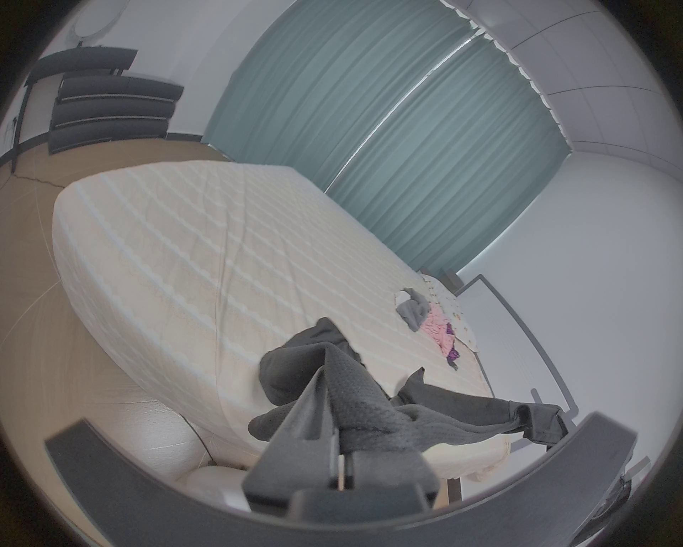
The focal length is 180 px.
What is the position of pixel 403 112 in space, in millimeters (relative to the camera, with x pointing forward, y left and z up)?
(1254, -551, 1419)

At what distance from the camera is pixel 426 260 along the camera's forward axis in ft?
6.440

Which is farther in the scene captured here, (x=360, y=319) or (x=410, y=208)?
(x=410, y=208)

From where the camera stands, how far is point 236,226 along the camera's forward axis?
45.6 cm

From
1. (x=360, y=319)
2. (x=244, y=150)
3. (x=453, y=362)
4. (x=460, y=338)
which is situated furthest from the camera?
(x=244, y=150)

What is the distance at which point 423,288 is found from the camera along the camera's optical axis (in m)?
1.404

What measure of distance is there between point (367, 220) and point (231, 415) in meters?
1.824

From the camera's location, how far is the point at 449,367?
74.8 cm

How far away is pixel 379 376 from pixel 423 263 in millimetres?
1808

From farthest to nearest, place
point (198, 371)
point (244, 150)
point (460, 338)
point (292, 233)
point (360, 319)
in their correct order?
point (244, 150), point (460, 338), point (292, 233), point (360, 319), point (198, 371)

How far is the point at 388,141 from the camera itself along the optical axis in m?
1.411

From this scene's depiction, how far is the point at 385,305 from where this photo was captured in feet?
2.406

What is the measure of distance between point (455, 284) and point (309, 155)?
1.981 m

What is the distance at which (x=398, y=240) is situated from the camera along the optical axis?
1.882m

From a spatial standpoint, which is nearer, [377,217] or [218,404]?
[218,404]

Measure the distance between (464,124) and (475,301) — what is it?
1.643m

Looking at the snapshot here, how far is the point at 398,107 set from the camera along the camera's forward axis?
1234 mm

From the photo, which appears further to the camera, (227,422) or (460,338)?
(460,338)

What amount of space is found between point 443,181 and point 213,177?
1.816 meters

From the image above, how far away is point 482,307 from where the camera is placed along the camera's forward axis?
53.12 inches

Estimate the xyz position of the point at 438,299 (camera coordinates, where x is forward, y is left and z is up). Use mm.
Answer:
(1339, -771, -204)

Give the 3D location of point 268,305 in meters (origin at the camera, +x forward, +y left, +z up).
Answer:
(0.368, 0.151, -0.068)

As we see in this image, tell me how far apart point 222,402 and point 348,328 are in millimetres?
345
